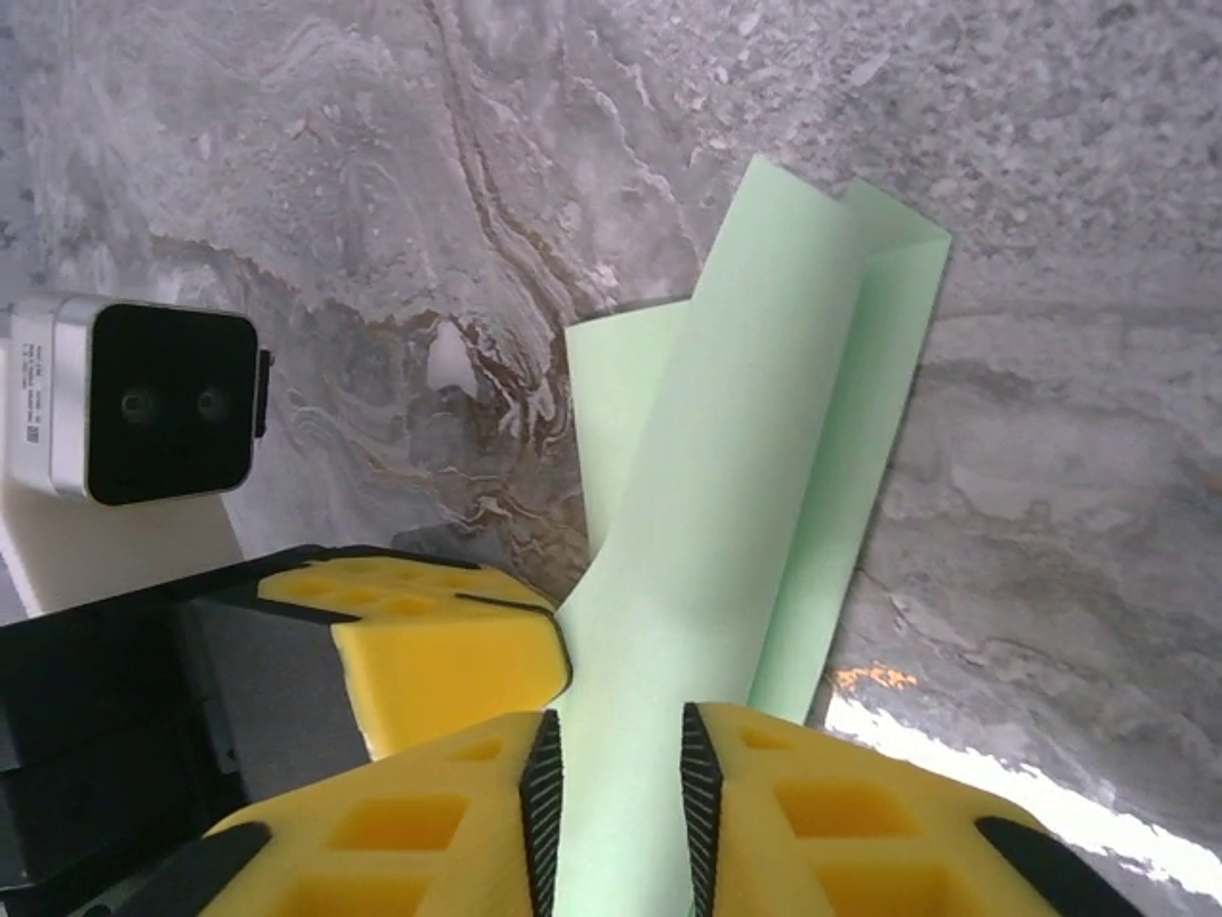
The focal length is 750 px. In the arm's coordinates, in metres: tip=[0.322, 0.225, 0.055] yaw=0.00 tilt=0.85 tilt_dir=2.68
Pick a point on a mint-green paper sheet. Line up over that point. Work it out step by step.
Mint-green paper sheet: at (718, 402)
Where the gripper would land: (802, 653)
Offset right in the picture ≈ -0.011 m
Offset up in the picture ≈ 0.041 m
Picture right, in the arm's axes = (cos(yaw), sin(yaw)) = (cos(0.00), sin(0.00)) = (1.000, 0.000)
Picture up, in the arm's axes = (-sin(yaw), cos(yaw)) = (0.000, 1.000)
Move = offset right × picture right + offset up × picture up = -0.011 × (1.000, 0.000) + 0.041 × (0.000, 1.000) = (-0.011, 0.041) m
New position = tip + move = (0.322, 0.225) + (-0.011, 0.041) = (0.311, 0.266) m
Distance to move = √((-0.011)² + 0.041²) = 0.042 m
Lined up before moving (within 0.02 m)? 0.042 ≥ 0.02, so no
